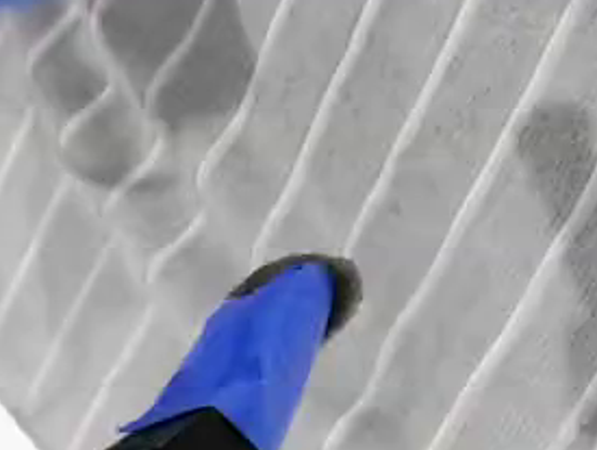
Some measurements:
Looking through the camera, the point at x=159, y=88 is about 29.0 cm away.
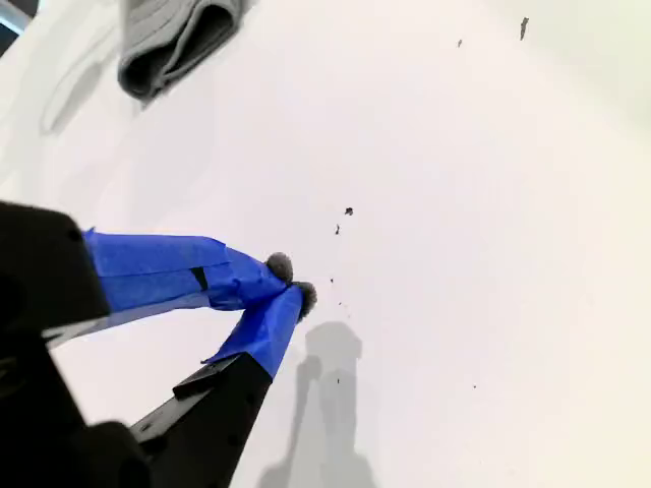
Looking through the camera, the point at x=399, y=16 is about 19.6 cm away.
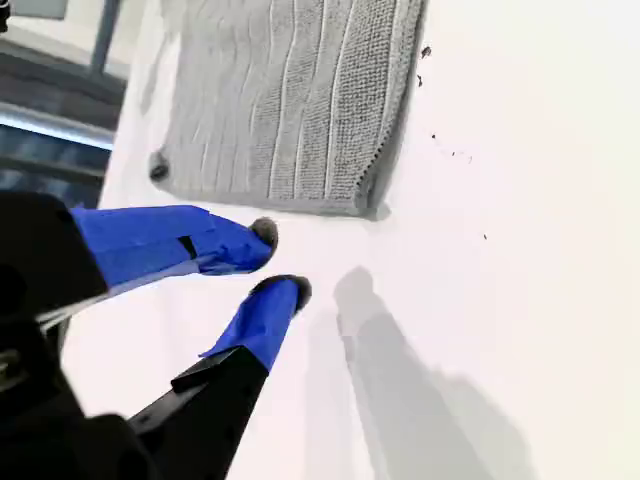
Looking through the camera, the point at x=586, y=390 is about 9.1 cm away.
